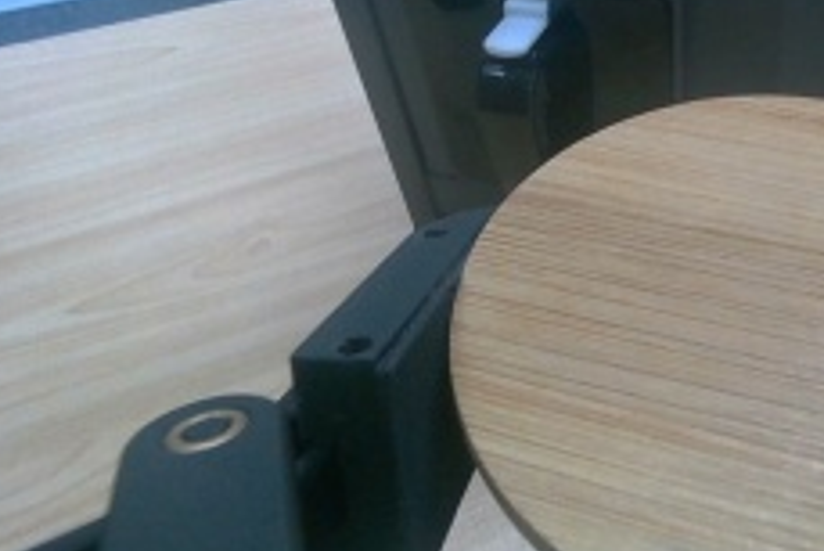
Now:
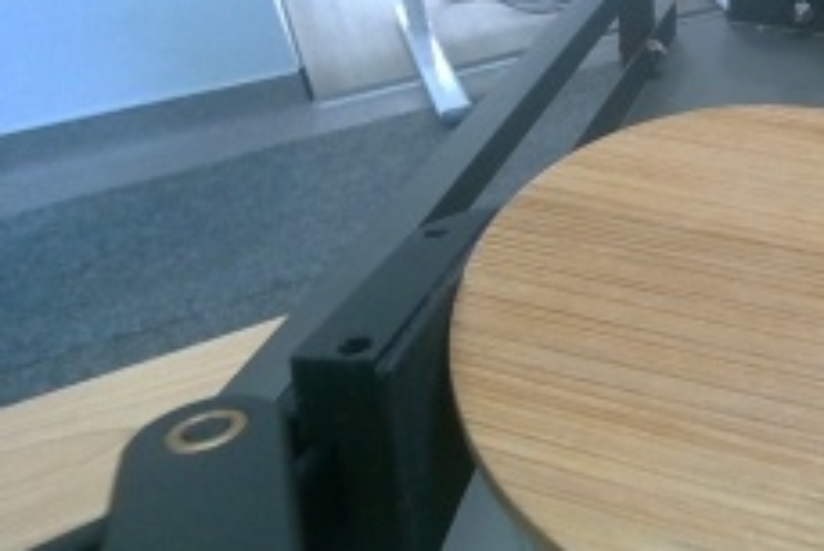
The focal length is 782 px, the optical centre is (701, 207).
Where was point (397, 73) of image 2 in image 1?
out of view
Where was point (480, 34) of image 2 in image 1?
out of view
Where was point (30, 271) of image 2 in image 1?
hidden
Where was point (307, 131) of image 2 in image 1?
hidden
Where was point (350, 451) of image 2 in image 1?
on the gripper
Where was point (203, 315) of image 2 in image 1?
hidden
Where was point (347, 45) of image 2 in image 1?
out of view
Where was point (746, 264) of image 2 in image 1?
moved
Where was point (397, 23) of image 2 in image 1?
out of view
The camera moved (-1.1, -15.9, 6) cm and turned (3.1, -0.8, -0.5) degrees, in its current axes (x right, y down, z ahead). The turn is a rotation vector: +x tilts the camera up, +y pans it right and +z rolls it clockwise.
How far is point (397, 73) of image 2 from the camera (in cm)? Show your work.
Same point in image 1: out of view, so can't triangulate
Depth by eye: about 167.2 cm
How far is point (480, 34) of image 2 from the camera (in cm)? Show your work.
Same point in image 1: out of view, so can't triangulate
Depth by eye: about 182.0 cm
